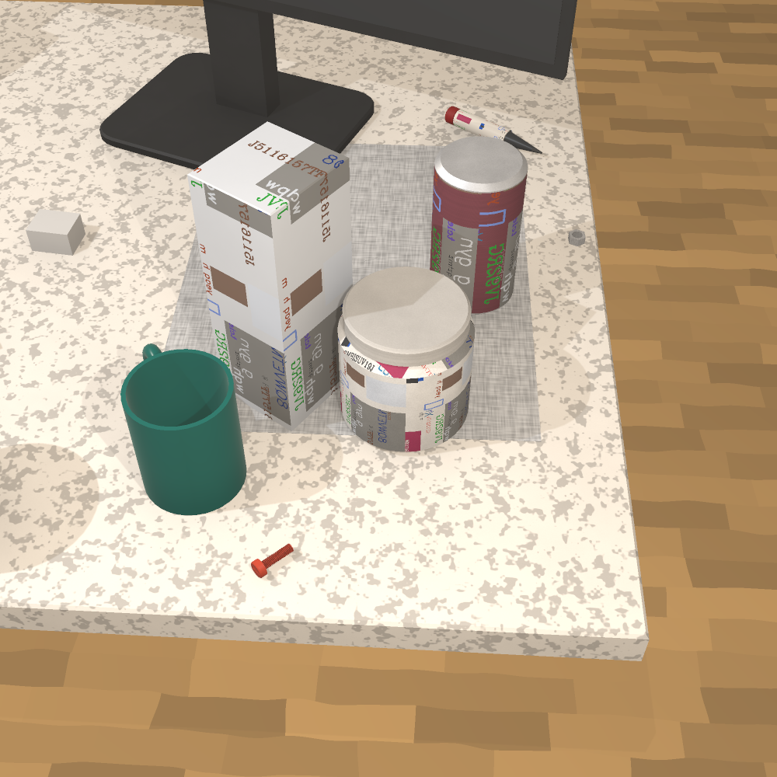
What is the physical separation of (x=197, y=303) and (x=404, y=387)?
0.232 m

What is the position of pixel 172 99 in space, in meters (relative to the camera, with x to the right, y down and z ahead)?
(-0.206, -0.275, 0.995)

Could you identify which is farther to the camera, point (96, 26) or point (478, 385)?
point (96, 26)

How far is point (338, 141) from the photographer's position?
94.8 centimetres

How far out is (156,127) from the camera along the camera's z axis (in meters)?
0.963

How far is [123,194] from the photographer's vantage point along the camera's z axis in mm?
909

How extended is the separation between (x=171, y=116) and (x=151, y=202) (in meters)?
0.119

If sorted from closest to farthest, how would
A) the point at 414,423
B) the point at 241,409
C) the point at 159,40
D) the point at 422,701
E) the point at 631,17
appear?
the point at 414,423
the point at 241,409
the point at 159,40
the point at 422,701
the point at 631,17

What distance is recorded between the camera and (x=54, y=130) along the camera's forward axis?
0.977 meters

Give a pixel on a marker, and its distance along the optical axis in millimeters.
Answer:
[486, 128], 957 millimeters

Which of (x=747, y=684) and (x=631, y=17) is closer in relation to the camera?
(x=747, y=684)

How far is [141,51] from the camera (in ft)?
3.534

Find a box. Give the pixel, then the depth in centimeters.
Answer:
(276, 266), 61.4 centimeters

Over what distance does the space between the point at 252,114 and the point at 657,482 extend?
34.25 inches

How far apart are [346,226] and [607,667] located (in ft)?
2.878

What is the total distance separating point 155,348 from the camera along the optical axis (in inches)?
26.51

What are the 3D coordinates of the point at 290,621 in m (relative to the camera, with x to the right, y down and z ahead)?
(-0.059, 0.139, 0.622)

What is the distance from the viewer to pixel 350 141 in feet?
3.153

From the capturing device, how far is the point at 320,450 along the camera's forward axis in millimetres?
711
